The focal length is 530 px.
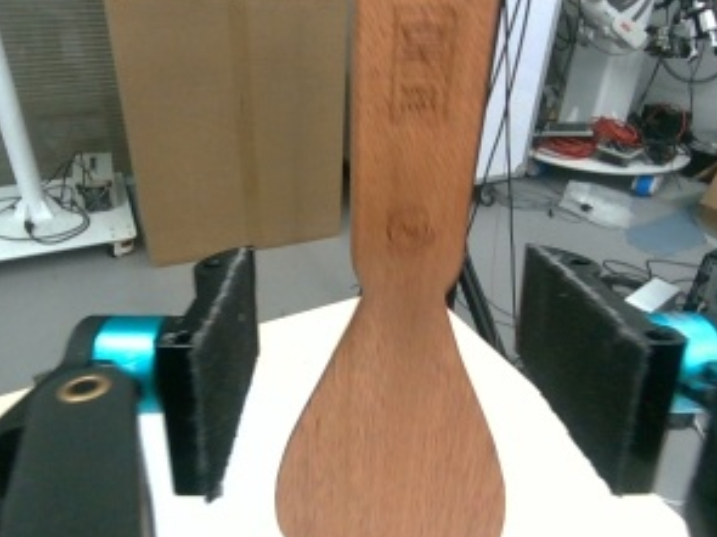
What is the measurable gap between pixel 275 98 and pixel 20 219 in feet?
3.588

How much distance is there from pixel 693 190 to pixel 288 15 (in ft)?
7.068

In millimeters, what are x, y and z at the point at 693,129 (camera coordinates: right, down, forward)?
(1773, -736, 2861)

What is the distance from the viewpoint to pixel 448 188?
89 mm

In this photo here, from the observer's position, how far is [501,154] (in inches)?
90.72

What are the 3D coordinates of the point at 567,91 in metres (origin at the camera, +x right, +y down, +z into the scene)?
(1.068, -0.912, 2.749)

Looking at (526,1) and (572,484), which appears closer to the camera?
(572,484)

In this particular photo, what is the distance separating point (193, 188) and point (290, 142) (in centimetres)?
37.1

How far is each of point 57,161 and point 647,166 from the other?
269.4 centimetres

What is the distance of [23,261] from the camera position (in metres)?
1.837

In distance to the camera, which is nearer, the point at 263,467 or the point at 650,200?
the point at 263,467

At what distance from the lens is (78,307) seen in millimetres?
1636

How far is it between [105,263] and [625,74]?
2497 mm

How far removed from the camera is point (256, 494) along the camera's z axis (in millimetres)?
415

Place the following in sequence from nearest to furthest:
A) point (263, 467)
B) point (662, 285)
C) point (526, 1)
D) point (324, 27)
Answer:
point (263, 467) < point (662, 285) < point (324, 27) < point (526, 1)

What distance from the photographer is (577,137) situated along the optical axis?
2.615 meters

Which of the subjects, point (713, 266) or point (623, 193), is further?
point (623, 193)

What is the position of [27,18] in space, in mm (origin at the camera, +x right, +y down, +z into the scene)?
(-1269, -961, 1952)

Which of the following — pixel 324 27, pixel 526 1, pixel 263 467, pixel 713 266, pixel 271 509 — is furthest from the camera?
pixel 526 1

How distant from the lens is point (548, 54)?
2.210 meters

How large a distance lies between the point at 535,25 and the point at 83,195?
1.912 meters

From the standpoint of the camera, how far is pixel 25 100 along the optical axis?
2.082 meters

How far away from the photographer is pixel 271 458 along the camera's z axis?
44.5 centimetres
